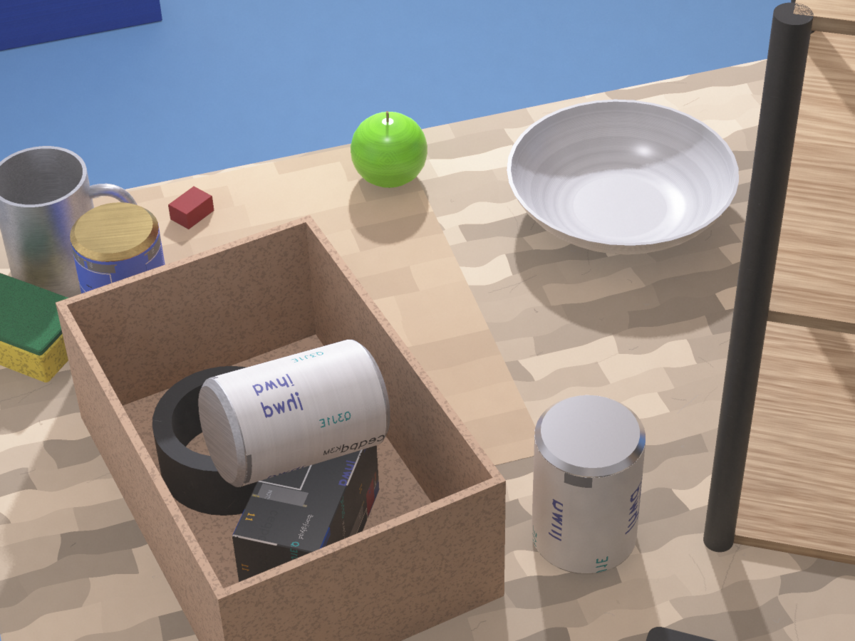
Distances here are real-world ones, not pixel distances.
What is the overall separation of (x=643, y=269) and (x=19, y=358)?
19.86 inches

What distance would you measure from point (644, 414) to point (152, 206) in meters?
0.47

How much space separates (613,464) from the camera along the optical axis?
1.18 m

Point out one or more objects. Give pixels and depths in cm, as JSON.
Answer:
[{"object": "block", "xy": [191, 207], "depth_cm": 152.3}, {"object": "can", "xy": [293, 412], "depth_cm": 116.6}]

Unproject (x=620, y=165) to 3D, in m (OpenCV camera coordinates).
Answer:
(0.168, -0.135, 1.571)

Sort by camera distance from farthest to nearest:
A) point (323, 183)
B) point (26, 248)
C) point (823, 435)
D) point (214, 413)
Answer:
point (323, 183), point (26, 248), point (823, 435), point (214, 413)

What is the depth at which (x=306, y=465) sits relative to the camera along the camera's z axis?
3.917 feet

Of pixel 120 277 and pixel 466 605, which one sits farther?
pixel 120 277

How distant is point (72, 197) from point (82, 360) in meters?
0.19

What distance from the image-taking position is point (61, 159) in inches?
57.31

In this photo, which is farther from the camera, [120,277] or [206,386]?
[120,277]

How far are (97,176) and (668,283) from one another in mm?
1490

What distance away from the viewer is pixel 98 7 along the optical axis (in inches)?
118.60

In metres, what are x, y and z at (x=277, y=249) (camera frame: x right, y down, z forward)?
(-0.112, -0.053, 1.352)

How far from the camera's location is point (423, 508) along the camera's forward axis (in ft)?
3.76

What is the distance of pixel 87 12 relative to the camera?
301.3cm

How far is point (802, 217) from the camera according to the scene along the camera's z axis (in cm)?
117.9

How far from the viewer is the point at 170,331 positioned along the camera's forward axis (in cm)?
135.3
